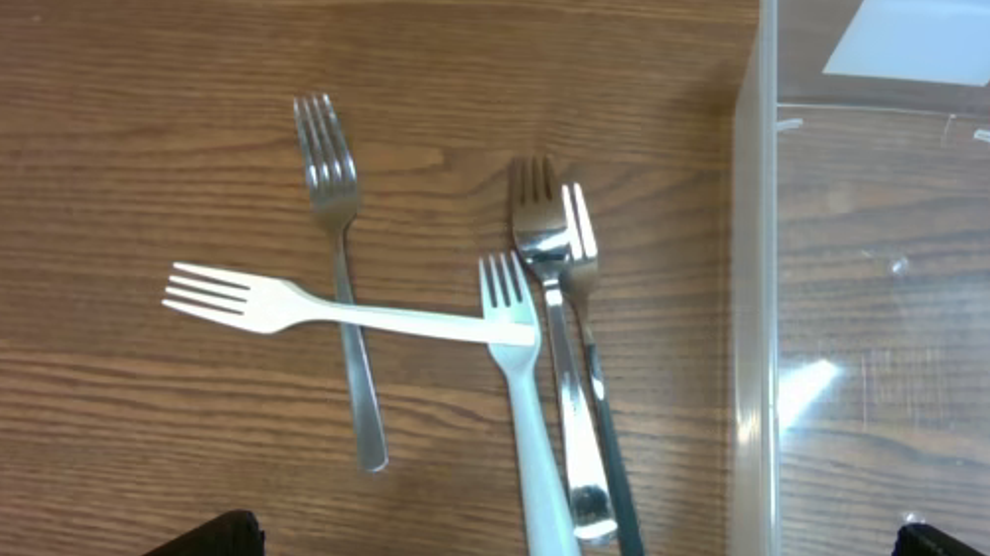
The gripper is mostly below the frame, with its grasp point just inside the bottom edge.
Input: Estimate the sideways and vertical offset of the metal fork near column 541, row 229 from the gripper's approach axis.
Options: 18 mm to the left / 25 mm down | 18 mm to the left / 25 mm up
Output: 18 mm to the left / 25 mm down
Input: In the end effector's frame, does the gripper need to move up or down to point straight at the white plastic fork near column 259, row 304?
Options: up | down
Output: down
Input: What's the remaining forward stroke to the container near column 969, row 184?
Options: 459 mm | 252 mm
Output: 252 mm
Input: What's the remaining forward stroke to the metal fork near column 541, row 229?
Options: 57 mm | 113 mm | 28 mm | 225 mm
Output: 225 mm
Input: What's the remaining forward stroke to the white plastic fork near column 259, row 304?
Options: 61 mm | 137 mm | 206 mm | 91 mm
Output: 206 mm
